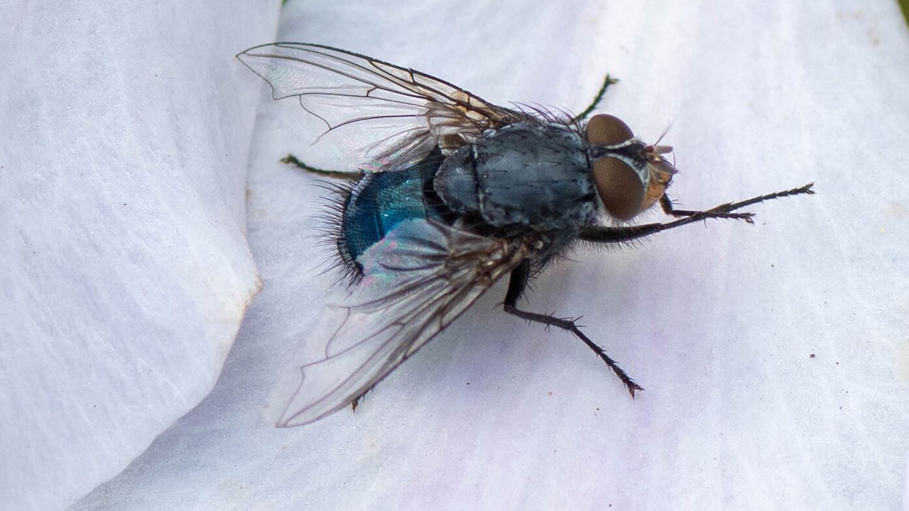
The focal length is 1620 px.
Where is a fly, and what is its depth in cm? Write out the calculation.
Pixel: (455, 206)
Edge pixels: (334, 218), (811, 185)
Size in pixels = √((811 - 334)² + (218 - 185)²) = 478 px
Real size ≈ 1.5 cm
Depth = focal length × real size / size in pixels = 1620 × 1.5 / 478 = 5.1 cm
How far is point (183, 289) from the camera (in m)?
0.047
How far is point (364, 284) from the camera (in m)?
0.049
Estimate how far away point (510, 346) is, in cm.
5.1
